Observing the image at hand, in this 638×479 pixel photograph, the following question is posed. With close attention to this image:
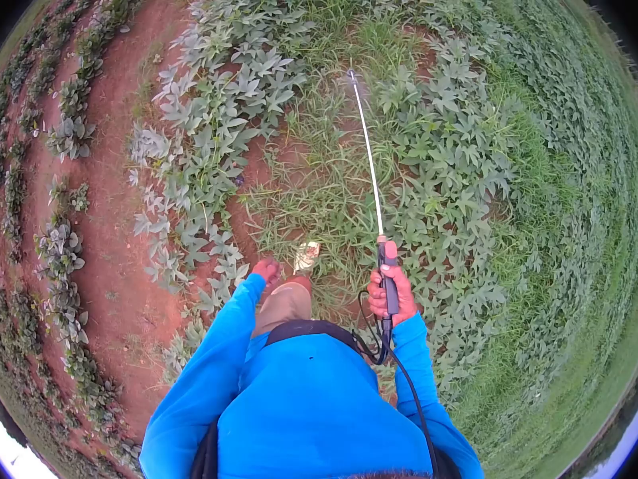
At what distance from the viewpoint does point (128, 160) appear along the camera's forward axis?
1.177m

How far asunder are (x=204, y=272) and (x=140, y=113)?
1197mm

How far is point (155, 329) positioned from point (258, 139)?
1396 mm

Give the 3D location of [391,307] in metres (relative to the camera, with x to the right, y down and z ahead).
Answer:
(0.132, 0.122, 0.416)

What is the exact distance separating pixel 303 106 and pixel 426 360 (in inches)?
50.55

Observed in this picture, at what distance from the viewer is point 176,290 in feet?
3.758

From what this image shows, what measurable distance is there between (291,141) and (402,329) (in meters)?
1.111

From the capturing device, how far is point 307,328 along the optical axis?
544 mm

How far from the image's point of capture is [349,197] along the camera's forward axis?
1.173 meters

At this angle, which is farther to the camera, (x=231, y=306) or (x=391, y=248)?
(x=231, y=306)

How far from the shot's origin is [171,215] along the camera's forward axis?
1199 mm

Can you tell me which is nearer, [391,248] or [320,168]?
[391,248]

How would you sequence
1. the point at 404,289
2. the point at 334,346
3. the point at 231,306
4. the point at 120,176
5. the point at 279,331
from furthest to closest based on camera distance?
the point at 120,176 → the point at 279,331 → the point at 231,306 → the point at 334,346 → the point at 404,289

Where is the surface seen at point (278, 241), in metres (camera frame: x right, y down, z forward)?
(-0.198, 0.008, 1.185)

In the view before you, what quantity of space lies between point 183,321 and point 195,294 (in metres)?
0.218

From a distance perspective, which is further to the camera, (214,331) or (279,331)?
(279,331)

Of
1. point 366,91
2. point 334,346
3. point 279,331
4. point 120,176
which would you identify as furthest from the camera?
point 120,176

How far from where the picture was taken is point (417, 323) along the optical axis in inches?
16.42

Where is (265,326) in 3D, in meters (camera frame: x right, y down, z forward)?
(-0.139, 0.225, 0.596)

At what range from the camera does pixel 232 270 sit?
1.098 meters

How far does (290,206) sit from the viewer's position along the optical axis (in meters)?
1.190

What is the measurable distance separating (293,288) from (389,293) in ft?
1.342

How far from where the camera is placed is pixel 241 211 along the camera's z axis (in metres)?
1.198
